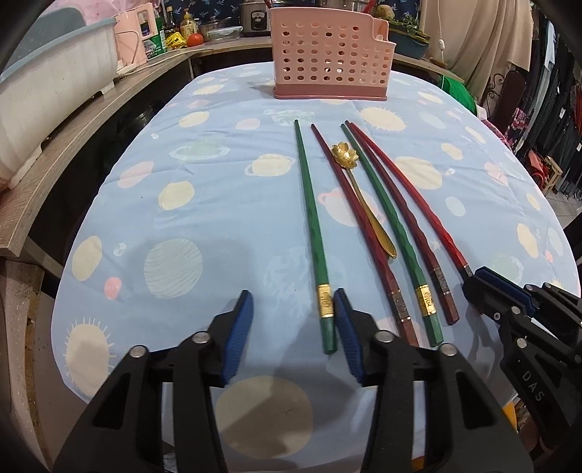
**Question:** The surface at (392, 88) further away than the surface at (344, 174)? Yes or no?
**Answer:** Yes

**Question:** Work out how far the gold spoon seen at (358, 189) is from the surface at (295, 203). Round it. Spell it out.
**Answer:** Five centimetres

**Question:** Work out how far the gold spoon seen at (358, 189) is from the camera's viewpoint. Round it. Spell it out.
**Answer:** Eighteen centimetres

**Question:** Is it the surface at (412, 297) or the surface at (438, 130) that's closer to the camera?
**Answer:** The surface at (412, 297)

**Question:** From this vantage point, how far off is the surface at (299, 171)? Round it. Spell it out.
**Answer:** Nineteen centimetres

